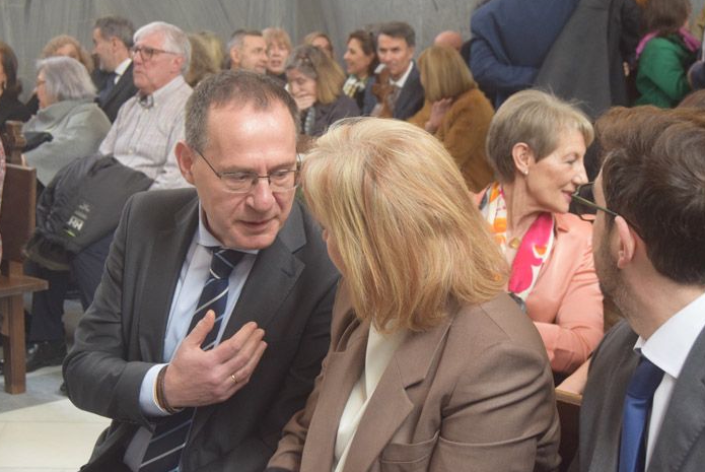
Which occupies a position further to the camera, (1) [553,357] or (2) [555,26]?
(2) [555,26]

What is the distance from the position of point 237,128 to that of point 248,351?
52 cm

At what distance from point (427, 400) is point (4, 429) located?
134 inches

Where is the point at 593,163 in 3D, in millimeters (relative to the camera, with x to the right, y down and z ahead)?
(818, -244, 3595)

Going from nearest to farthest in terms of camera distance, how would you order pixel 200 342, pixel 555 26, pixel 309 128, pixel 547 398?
pixel 547 398 → pixel 200 342 → pixel 555 26 → pixel 309 128

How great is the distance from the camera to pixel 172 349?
8.36 feet

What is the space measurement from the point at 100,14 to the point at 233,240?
8.53 m

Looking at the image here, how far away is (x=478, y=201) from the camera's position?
3.65 metres

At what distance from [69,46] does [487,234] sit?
7162 mm

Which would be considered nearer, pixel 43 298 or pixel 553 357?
pixel 553 357

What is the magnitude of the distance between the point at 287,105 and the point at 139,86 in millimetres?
3526

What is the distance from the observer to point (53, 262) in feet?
17.9

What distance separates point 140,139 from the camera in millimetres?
5602

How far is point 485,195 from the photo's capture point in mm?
3659

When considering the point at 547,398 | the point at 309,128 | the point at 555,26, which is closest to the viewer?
the point at 547,398

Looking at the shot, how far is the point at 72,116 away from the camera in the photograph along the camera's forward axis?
6.36 metres

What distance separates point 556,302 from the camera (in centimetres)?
311

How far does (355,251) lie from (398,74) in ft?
19.7

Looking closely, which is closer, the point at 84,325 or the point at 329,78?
the point at 84,325

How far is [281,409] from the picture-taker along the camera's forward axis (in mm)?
2447

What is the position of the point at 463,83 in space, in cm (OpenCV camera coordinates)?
(64, -89, 620)

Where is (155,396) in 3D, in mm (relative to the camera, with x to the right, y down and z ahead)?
(-435, 354, 2357)

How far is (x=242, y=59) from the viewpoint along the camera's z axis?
872 cm
